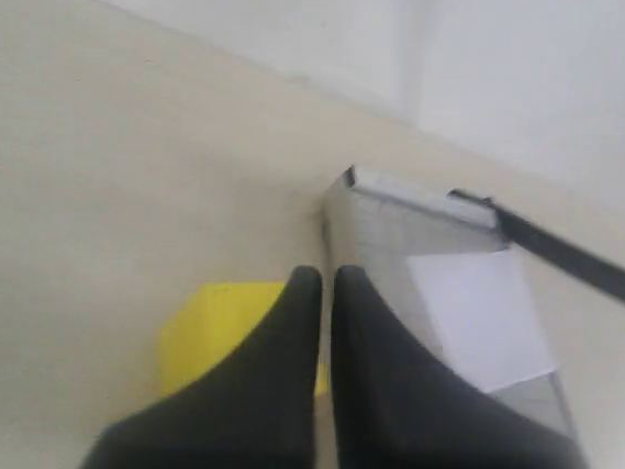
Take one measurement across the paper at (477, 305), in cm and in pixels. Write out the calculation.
Actual span ≈ 10.6 cm
Edge pixels: (460, 253), (505, 385)
Span in the image = √((505 - 460)² + (385 - 253)²) = 139 px
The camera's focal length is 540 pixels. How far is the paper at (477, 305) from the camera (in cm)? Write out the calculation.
Depth = focal length · actual span / span in the image = 540 · 10.6 / 139 = 41.2 cm
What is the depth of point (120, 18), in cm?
47.2
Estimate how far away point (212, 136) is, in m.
0.438
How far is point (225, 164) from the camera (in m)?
0.426
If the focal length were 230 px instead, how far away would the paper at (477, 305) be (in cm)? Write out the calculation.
Depth = focal length · actual span / span in the image = 230 · 10.6 / 139 = 17.5 cm
